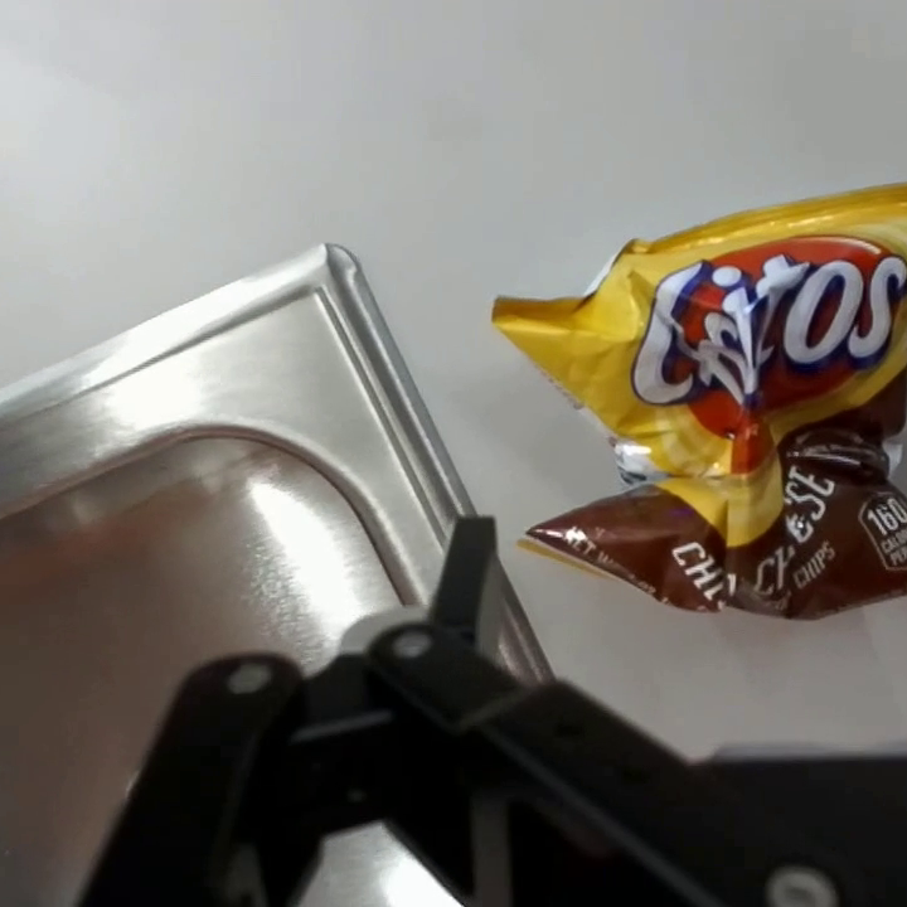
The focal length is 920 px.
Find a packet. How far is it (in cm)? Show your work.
Location: (728, 350)
Edges: (714, 222), (772, 614)
Apparent size = √((772 - 714)² + (614 - 222)²) = 396 px
True size ≈ 10.0 cm
Depth = focal length × true size / apparent size = 920 × 10.0 / 396 = 23.2 cm
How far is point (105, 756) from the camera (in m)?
0.334
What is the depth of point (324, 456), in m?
0.282
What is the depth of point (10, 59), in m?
0.256
